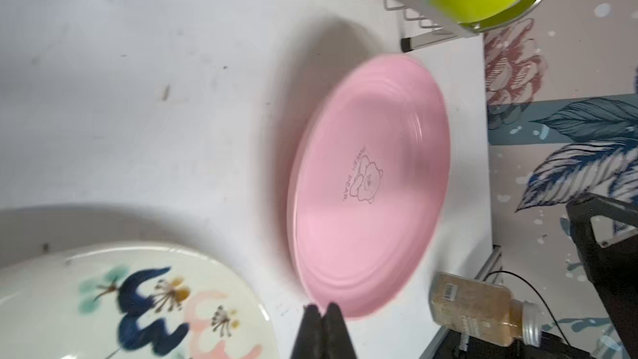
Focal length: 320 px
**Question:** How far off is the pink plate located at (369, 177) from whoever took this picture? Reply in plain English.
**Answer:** Looks like 0.298 m.

